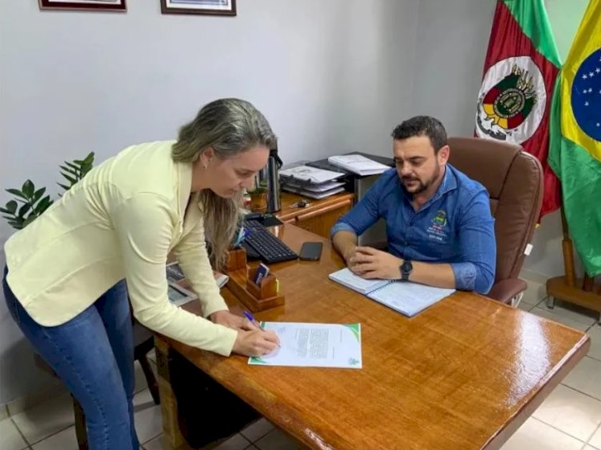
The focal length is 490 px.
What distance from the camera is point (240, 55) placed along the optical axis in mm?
2396

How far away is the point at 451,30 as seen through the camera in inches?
122

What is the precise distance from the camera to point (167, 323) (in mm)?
1131

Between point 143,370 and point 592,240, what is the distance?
230 cm

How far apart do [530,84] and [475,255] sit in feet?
5.04

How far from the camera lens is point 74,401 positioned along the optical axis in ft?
5.64

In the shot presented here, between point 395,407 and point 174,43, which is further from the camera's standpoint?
point 174,43

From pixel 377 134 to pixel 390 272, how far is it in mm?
1910

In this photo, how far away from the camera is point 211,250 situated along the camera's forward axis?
5.08 feet

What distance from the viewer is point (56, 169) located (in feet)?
6.47

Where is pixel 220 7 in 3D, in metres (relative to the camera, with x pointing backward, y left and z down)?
(-2.25, 0.36, -0.99)

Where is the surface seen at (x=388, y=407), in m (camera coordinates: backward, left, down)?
(-1.01, -0.18, 0.37)

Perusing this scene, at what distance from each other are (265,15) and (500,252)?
5.17 feet

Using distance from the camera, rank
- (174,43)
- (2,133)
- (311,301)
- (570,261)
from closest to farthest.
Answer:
(311,301), (2,133), (174,43), (570,261)

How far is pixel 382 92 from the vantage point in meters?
3.19

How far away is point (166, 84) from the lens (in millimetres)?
2177

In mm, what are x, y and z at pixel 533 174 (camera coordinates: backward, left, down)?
(-1797, -849, -183)

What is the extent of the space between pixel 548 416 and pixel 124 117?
2.18 metres

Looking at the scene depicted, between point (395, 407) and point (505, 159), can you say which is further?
point (505, 159)

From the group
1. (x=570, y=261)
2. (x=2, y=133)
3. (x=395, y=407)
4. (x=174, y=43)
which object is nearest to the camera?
(x=395, y=407)

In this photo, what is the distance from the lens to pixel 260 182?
227cm

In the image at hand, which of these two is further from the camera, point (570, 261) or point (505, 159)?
point (570, 261)

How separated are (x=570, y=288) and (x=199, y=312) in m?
2.30
